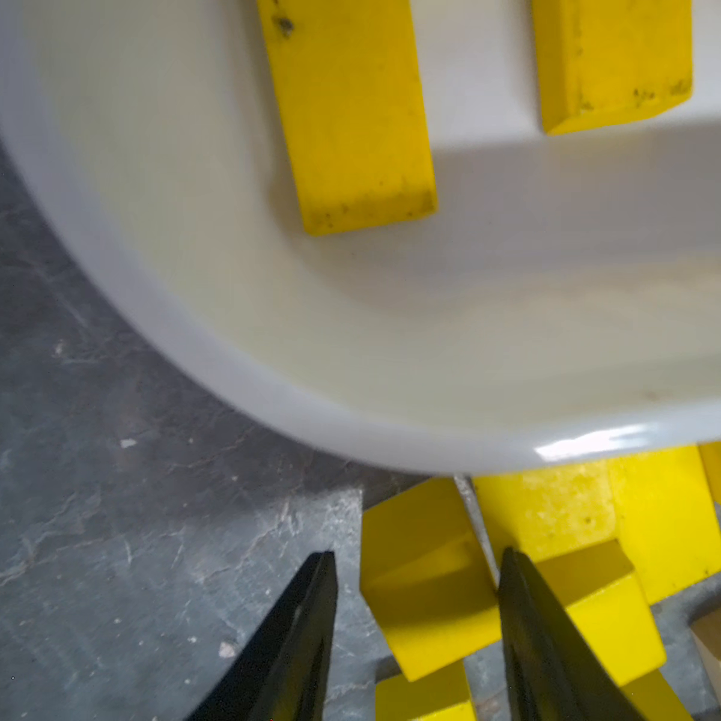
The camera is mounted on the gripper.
Which vertical image direction gets the gripper lined up with the yellow block located at (341, 46)? Answer: Up.
Moving the yellow cube located at (425, 572) toward the yellow block located at (341, 46): up or down, as seen in the picture? Answer: Up.
is the robot's hand on the left or right of the yellow block located at (341, 46) in this shot? Answer: Right.
